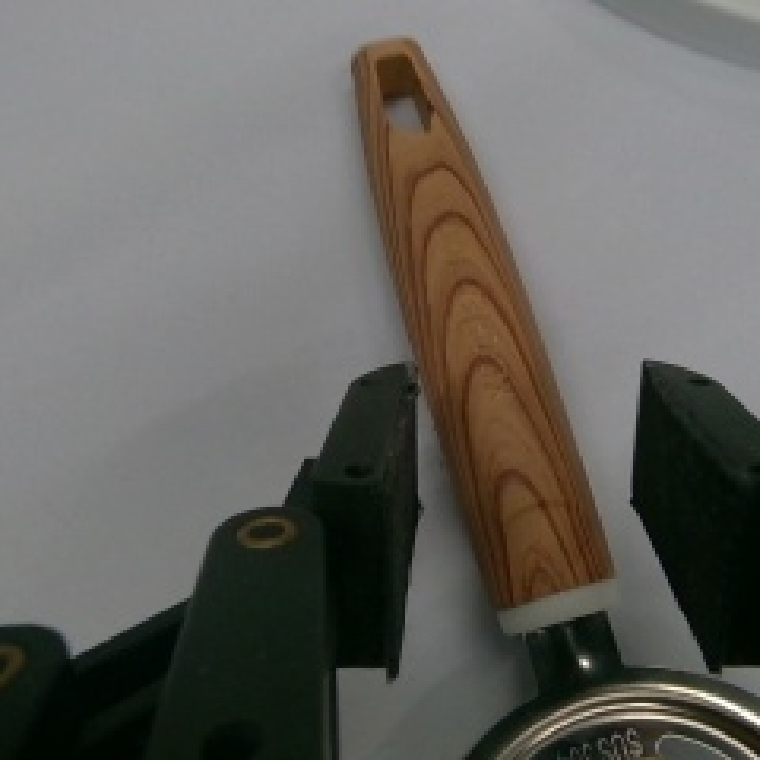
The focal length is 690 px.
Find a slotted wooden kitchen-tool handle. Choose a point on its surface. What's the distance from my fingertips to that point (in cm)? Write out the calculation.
Where the fingertips would meet: pixel (514, 426), depth ≈ 11.4 cm
Slotted wooden kitchen-tool handle: pixel (536, 536), depth ≈ 10.9 cm
Ahead = object depth − fingertip depth = 10.9 − 11.4 = -0.5 cm
Right of the fingertips ≈ 0.3 cm
Down from the fingertips ≈ 1.7 cm
Distance = √(ahead² + right² + down²) = √((-0.5)² + 0.3² + 1.7²) = 1.8 cm
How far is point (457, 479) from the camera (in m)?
0.118
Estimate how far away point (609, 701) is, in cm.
10.6
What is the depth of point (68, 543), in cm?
12.6
